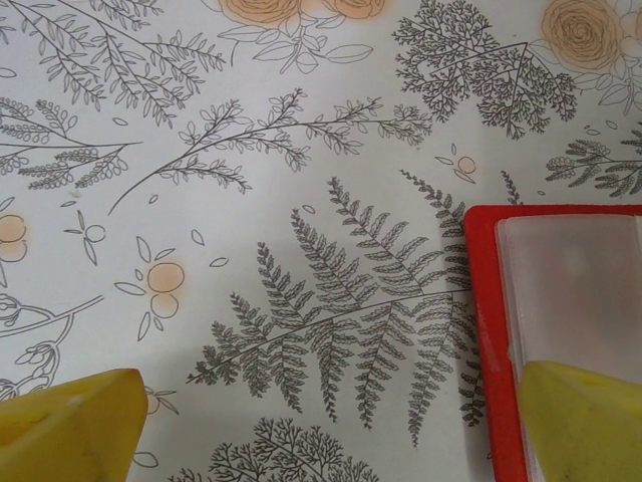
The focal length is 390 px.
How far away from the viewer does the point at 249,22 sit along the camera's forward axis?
0.162 meters

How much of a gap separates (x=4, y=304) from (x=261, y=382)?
0.093 metres

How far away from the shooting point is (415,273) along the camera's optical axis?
15.0cm

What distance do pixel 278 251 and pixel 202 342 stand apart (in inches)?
1.67

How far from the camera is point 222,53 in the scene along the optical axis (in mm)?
159

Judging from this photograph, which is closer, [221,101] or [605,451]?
[605,451]

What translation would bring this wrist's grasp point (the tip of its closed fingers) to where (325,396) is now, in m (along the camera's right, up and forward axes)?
(-0.001, -0.021, 0.045)

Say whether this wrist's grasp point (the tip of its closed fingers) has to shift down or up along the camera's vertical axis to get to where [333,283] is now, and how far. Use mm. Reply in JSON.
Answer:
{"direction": "up", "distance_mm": 19}

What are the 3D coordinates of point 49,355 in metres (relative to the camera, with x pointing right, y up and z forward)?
(-0.094, -0.039, 0.132)

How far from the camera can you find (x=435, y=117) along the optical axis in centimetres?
16.3

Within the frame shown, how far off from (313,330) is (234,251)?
0.135 ft

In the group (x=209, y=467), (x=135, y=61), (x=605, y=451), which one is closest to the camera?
(x=605, y=451)

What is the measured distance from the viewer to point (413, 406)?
142 millimetres

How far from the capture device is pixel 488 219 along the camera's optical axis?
14.6cm

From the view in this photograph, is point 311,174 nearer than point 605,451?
No

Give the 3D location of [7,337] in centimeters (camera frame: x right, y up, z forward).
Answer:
(-10.8, -3.3, 13.2)

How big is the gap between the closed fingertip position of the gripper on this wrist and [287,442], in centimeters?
5.6

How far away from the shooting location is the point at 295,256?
14.7 centimetres

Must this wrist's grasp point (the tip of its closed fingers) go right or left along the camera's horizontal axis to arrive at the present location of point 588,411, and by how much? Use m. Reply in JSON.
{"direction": "right", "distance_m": 0.046}

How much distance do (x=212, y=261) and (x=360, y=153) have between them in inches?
2.82

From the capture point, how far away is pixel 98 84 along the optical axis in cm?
15.1

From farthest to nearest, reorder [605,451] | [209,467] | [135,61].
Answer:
[135,61], [209,467], [605,451]

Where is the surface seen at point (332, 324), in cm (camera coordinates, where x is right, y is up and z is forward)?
(0.3, -3.1, 14.4)

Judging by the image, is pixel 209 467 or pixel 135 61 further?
pixel 135 61

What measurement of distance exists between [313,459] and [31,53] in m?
0.186

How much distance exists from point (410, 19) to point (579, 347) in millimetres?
150

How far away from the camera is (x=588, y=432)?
70 millimetres
